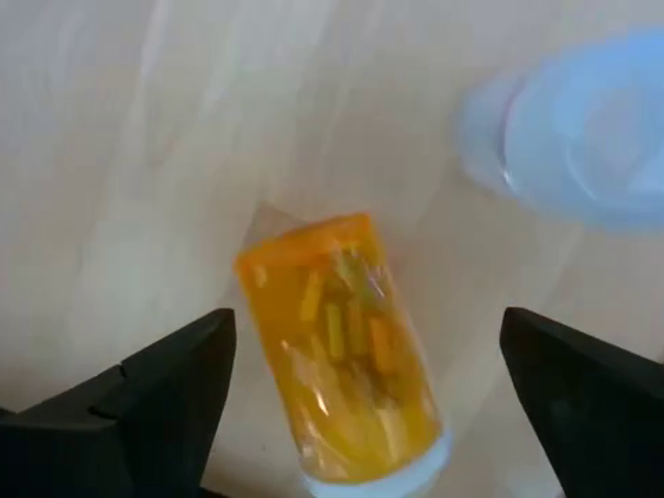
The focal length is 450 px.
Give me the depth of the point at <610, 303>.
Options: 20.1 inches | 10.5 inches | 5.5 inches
5.5 inches
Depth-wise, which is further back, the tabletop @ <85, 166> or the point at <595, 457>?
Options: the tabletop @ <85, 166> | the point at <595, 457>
the tabletop @ <85, 166>
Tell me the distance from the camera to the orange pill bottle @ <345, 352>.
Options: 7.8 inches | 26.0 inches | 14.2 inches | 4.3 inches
4.3 inches
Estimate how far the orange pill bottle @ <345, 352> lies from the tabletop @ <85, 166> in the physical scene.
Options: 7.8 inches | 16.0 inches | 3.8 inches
3.8 inches
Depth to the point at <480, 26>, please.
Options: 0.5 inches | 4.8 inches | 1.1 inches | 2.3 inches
4.8 inches
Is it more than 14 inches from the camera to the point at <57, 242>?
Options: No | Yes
No
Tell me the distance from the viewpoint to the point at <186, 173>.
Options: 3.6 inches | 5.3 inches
5.3 inches
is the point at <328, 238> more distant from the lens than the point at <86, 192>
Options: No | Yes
No
